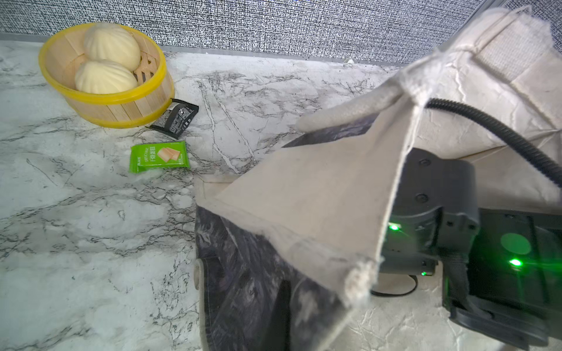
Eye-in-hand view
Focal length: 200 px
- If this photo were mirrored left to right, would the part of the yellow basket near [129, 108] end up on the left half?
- No.
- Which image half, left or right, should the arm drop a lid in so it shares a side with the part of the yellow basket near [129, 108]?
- Left.
